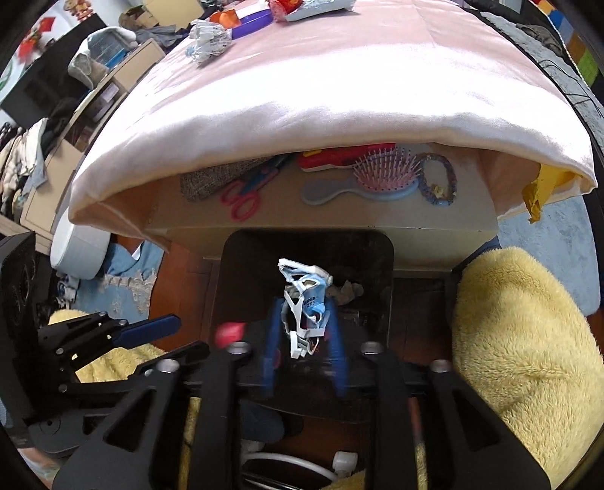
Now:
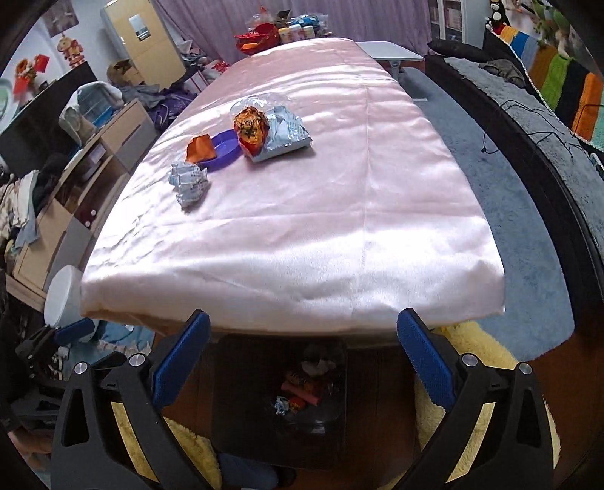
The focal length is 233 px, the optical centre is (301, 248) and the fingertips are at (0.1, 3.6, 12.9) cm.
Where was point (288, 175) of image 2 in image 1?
[329, 23]
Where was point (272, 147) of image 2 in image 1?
[308, 7]
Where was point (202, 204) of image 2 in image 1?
[224, 55]
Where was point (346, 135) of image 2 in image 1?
[391, 8]
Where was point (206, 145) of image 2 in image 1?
[231, 20]
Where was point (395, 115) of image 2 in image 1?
[442, 6]
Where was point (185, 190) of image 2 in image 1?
[204, 43]
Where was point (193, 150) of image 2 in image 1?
[217, 21]
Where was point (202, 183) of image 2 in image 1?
[224, 39]
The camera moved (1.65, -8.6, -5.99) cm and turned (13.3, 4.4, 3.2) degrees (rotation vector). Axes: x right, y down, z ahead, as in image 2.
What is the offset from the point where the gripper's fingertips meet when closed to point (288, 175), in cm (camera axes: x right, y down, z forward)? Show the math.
Match in image 1: (329, 23)
Lens distortion: too large to triangulate
Estimated depth ~ 22.9 cm
Right of the camera ~ -1.3 cm
Down from the camera ~ -7.5 cm
Offset = (right, down, depth) - fingertips = (-1.3, -7.5, 22.9) - (0.1, 3.6, 12.9) = (-1.4, -11.1, 10.0) cm
If I closed now, would that point be between the fingertips? no
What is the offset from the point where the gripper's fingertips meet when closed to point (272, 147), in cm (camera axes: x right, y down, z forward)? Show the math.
Match in image 1: (308, 7)
Lens distortion: too large to triangulate
Estimated depth ~ 24.1 cm
Right of the camera ~ -3.2 cm
Down from the camera ~ -11.2 cm
Offset = (right, down, depth) - fingertips = (-3.2, -11.2, 24.1) - (0.1, 3.6, 12.9) = (-3.3, -14.8, 11.2) cm
If I closed now, would that point be between the fingertips? no
